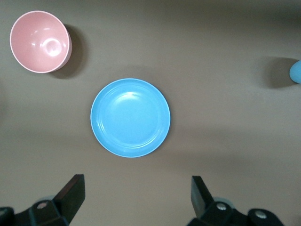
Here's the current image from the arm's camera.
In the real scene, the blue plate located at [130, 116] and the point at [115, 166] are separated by 144 mm, point to point.
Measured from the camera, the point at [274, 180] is 489 mm away.
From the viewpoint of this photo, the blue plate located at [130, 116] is 471 mm away.
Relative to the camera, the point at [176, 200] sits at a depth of 502 mm.
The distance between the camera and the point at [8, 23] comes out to 456 mm.
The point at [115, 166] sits 494 mm from the camera.
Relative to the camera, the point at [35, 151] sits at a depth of 494 mm.
